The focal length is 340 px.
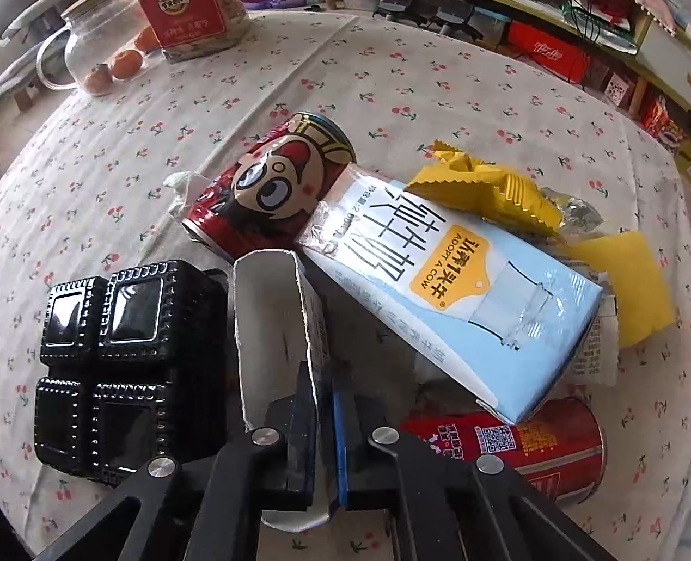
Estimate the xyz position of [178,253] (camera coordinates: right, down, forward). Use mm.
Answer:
(-99, -16, 182)

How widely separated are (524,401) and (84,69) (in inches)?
19.58

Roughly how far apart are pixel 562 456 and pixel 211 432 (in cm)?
14.0

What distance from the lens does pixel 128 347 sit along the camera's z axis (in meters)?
0.117

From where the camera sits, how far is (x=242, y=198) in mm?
141

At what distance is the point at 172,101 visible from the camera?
0.801 feet

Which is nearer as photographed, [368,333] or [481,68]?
[368,333]

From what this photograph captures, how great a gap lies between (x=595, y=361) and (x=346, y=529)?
0.449ft

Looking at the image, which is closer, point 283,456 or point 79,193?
point 283,456

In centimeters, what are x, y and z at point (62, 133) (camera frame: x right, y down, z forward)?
(-32.1, -17.3, 25.5)

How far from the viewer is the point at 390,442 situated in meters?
0.075

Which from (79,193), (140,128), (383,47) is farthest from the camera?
(383,47)

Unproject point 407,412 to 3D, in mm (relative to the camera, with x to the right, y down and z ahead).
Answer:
(29, 61, 147)

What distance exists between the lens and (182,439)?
4.19 inches

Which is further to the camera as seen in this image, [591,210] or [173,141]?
[173,141]

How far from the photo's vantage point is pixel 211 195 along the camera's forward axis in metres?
0.151

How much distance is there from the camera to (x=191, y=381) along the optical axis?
121 mm

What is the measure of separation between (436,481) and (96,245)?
0.241 m

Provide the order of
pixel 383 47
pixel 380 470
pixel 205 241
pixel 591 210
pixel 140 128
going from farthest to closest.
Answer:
pixel 383 47, pixel 140 128, pixel 591 210, pixel 205 241, pixel 380 470

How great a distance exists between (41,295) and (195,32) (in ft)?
0.945

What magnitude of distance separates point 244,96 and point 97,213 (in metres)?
0.149

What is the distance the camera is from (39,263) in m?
0.186

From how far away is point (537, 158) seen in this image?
0.204 meters
